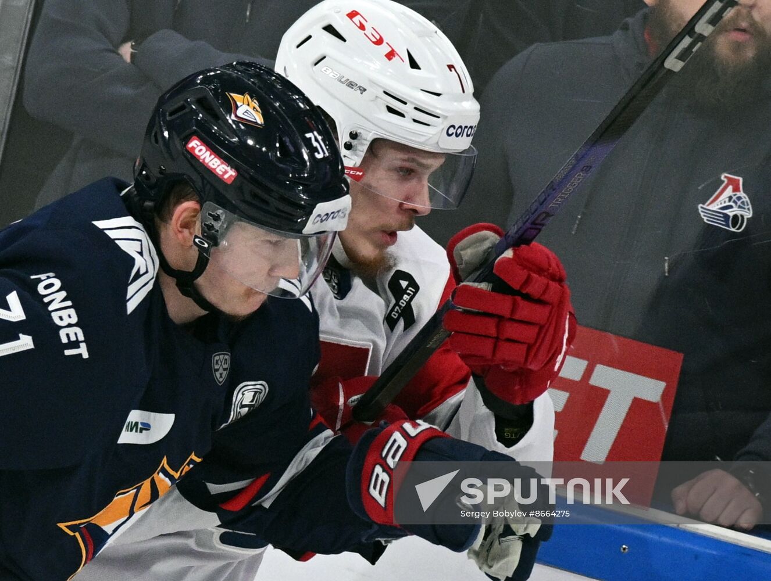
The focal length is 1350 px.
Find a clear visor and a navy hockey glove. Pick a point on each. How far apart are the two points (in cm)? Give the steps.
Clear visor: at (264, 254), depth ≈ 161.0 cm
Navy hockey glove: at (477, 537), depth ≈ 173.8 cm
Offset across the image ≈ 44.6 cm
Depth offset = 173.8 - 161.0 = 12.8 cm
Total distance = √(offset across the image² + depth offset²) = √(44.6² + 12.8²) = 46.4 cm
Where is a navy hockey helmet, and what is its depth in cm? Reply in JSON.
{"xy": [247, 172], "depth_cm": 154.9}
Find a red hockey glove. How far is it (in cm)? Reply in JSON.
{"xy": [510, 315], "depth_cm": 178.9}
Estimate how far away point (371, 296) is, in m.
2.057
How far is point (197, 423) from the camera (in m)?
1.669
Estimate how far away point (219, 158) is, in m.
1.553
